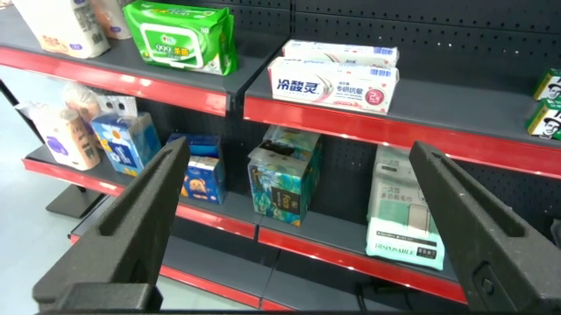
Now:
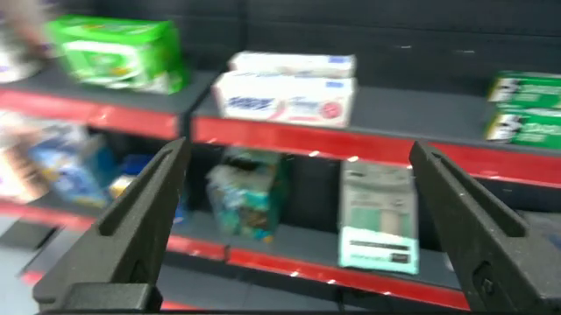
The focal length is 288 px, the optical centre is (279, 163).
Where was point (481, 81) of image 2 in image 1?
[528, 80]
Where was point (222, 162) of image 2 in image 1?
[261, 144]
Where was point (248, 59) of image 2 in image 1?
[298, 46]
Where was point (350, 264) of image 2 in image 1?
[376, 254]
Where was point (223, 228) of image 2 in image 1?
[257, 208]
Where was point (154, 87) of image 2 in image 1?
[210, 68]
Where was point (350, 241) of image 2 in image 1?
[377, 232]
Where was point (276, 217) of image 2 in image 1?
[306, 203]
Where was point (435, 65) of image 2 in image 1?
[479, 62]
